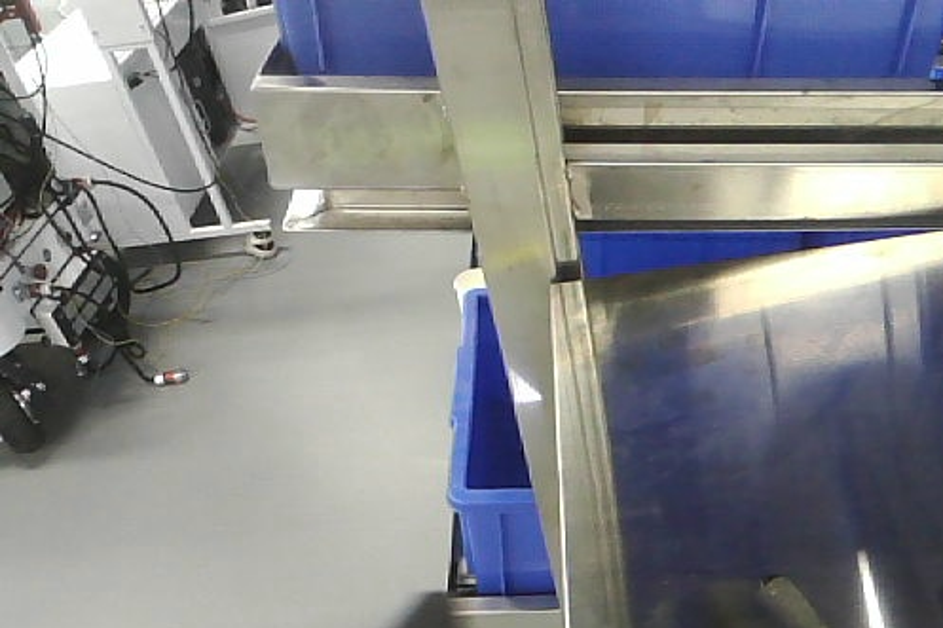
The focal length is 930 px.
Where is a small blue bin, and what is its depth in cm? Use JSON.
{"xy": [490, 494], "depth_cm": 85.0}
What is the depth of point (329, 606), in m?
1.402
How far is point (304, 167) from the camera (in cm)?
60.2
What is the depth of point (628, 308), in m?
0.572
